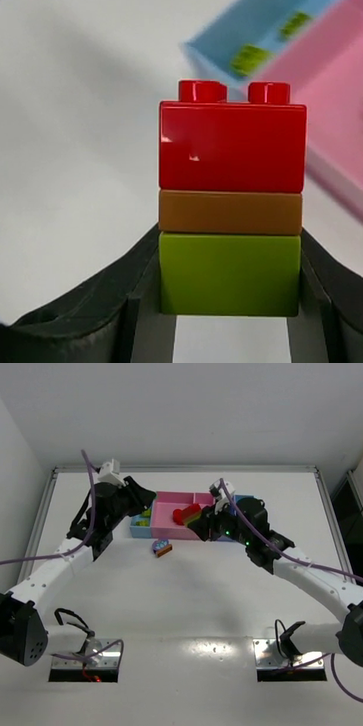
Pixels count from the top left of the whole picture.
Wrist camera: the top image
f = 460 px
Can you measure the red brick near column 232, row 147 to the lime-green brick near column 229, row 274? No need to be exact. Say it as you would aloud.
Three centimetres.

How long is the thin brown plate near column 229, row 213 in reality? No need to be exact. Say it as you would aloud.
Three centimetres.

